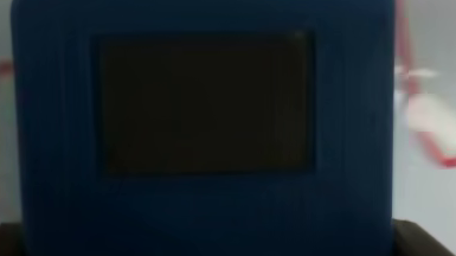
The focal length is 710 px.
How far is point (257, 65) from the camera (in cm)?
9.6
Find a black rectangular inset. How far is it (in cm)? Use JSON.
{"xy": [198, 103], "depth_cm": 9.7}
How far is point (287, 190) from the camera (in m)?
0.098
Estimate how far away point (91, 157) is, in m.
0.097
